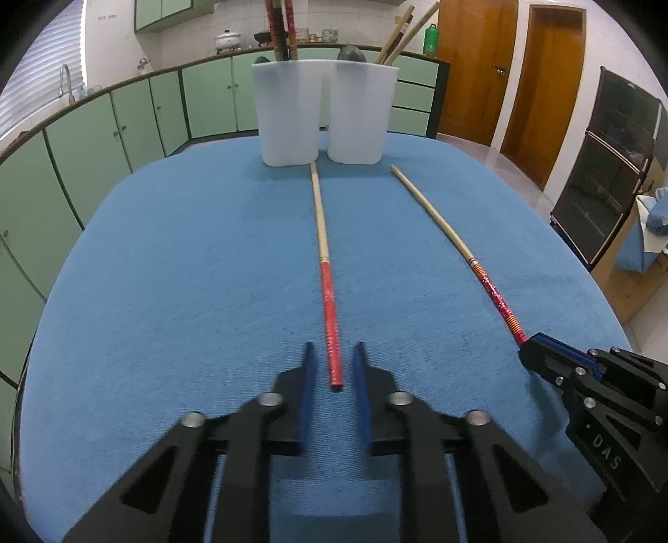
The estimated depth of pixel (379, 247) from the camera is 18.1cm.
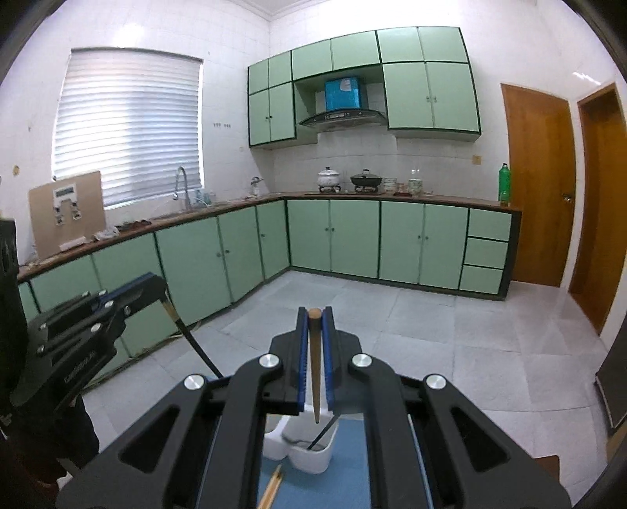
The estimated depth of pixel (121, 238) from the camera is 101.8cm.
